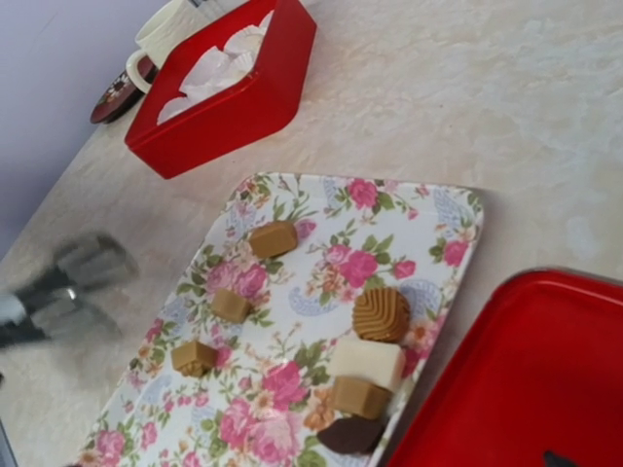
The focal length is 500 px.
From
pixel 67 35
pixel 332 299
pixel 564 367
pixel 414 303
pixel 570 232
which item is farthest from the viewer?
pixel 67 35

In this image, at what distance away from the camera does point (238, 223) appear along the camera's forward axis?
0.386 metres

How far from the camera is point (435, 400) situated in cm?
21.4

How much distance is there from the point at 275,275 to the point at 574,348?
192mm

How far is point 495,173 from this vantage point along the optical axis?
10.84 inches

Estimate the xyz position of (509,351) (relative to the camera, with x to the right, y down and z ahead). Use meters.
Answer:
(0.092, 0.054, 0.213)

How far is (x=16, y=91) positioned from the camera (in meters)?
0.750

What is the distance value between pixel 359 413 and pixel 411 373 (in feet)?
0.111

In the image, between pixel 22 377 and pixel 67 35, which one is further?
pixel 67 35

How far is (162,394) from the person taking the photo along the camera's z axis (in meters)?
0.328

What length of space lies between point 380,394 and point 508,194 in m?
0.130

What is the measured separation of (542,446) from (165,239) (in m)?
0.360

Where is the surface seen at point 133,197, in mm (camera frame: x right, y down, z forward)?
(-197, -42, 549)

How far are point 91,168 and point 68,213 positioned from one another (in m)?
0.083

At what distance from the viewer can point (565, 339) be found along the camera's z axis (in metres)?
0.201

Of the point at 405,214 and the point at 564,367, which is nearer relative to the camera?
the point at 564,367

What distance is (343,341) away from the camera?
247mm

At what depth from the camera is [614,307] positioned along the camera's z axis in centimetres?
19.3

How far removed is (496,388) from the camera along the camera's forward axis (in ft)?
0.679

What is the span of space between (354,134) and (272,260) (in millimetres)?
116

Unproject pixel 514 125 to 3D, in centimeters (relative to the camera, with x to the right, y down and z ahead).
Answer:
(12.7, -6.7, 28.6)

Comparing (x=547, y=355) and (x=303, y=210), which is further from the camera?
(x=303, y=210)

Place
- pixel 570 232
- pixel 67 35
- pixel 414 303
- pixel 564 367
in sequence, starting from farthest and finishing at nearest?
1. pixel 67 35
2. pixel 414 303
3. pixel 570 232
4. pixel 564 367
